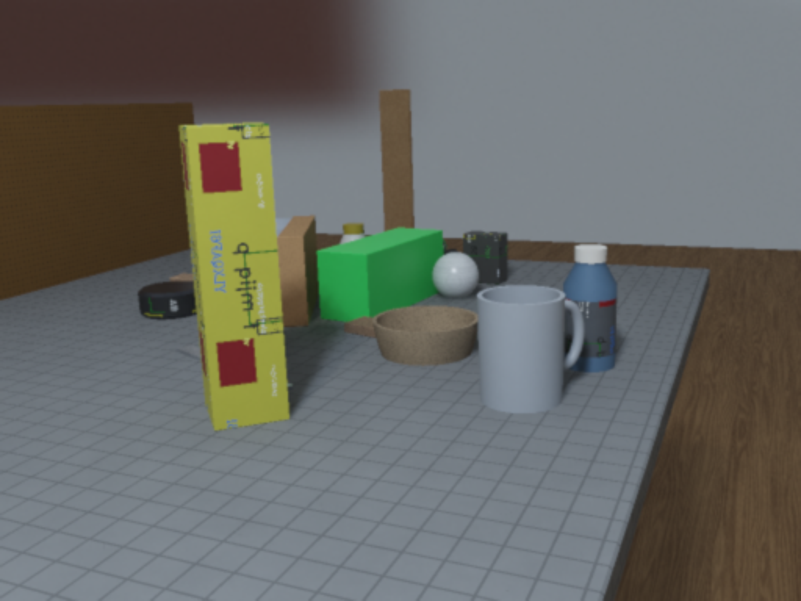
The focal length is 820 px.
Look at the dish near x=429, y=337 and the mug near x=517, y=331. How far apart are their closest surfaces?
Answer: 8 cm.
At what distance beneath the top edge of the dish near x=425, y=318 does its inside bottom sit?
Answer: 3 cm.
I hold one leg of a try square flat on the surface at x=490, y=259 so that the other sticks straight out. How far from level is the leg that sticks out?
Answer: 0°.
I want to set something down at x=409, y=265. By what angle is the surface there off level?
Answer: 90°.
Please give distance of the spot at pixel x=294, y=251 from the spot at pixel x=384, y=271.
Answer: 11 cm.
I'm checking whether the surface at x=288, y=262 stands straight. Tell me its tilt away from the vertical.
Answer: 0°.
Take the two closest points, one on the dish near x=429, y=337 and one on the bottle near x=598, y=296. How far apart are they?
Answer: 9 cm.
